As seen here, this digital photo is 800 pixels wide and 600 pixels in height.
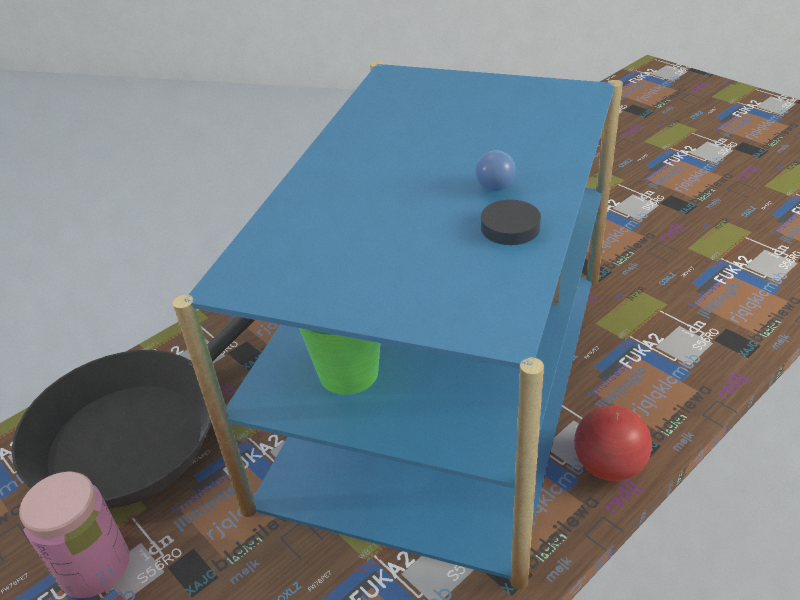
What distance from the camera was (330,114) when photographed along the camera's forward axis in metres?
3.377

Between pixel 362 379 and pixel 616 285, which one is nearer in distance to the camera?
pixel 362 379

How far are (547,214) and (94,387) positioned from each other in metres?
0.638

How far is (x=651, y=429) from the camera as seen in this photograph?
0.950 metres

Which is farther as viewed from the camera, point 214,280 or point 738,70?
point 738,70

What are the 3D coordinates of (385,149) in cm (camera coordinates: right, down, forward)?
(-1.6, -16.6, 87.9)

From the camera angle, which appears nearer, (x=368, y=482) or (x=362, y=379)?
(x=362, y=379)

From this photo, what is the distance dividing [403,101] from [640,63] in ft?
3.095

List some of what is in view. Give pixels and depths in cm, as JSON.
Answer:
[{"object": "jar", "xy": [74, 534], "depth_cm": 76.5}, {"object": "pan", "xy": [120, 422], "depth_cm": 100.9}]

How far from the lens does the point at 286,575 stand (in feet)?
2.735

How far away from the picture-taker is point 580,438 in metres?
0.877

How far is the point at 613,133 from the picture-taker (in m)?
1.000

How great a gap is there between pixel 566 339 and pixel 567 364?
0.047m

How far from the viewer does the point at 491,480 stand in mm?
719

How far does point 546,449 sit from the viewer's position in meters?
0.929

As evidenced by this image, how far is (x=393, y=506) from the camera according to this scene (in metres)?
0.883

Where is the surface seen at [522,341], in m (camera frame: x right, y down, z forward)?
(0.097, 0.033, 0.632)

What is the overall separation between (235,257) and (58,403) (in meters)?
0.424
